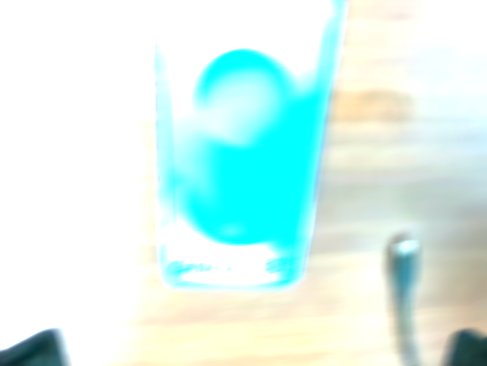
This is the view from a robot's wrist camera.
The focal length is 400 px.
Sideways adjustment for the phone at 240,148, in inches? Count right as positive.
-0.4
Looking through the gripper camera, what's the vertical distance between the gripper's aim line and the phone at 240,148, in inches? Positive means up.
0.7
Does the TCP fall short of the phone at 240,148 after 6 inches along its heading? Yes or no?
No.
